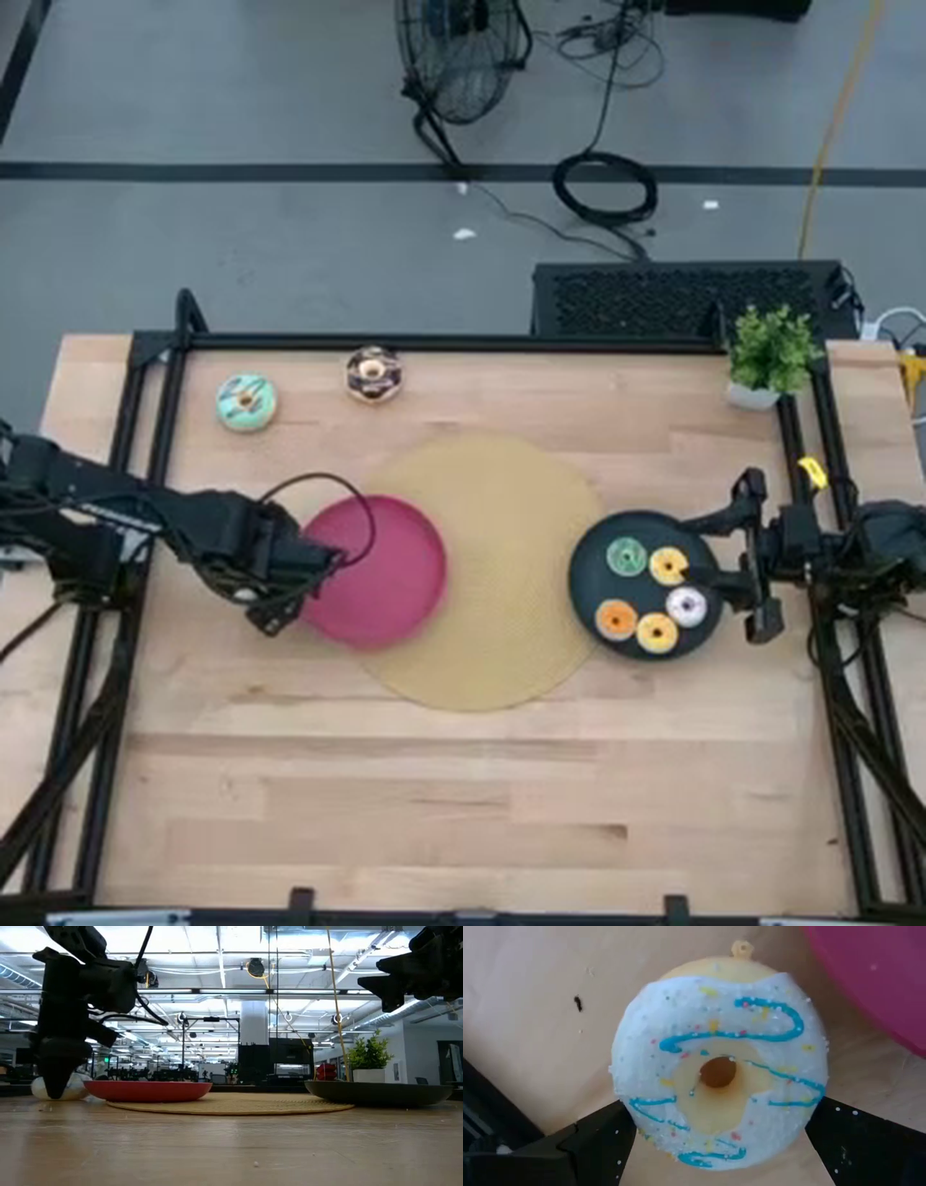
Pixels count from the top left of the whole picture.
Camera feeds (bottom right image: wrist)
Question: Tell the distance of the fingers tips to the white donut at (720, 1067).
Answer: 2.3 centimetres

